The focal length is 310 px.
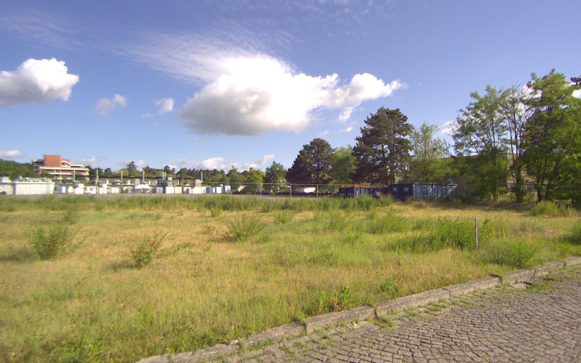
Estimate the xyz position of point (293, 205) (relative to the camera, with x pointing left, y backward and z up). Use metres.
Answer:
(-0.18, -17.95, -1.30)

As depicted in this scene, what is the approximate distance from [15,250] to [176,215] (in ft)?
27.4

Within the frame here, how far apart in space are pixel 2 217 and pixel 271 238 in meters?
13.1

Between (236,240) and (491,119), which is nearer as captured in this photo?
(236,240)

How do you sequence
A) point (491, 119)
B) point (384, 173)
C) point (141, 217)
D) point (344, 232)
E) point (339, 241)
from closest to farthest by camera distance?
point (339, 241) → point (344, 232) → point (141, 217) → point (491, 119) → point (384, 173)

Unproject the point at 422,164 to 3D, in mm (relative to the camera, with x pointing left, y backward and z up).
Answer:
(-26348, -62876, 3318)

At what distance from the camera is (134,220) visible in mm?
12965

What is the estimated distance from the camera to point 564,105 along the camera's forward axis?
23.8 m

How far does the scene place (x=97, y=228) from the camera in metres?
10.7

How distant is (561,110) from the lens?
74.1ft

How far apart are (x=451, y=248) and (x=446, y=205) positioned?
1677 cm

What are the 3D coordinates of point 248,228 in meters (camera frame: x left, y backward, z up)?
(1.18, -8.84, -1.27)

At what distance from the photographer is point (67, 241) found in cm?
725

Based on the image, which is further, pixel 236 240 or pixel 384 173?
pixel 384 173

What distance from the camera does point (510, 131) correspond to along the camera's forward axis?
26170mm

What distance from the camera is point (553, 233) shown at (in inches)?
339

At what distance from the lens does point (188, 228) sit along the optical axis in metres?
11.0

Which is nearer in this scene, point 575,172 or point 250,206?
point 250,206

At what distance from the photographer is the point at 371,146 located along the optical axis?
2581 inches

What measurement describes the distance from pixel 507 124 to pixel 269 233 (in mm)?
26135

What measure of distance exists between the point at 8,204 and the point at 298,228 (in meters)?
18.3

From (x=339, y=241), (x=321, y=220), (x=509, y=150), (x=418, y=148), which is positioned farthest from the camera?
(x=418, y=148)

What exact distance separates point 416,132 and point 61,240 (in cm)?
6527
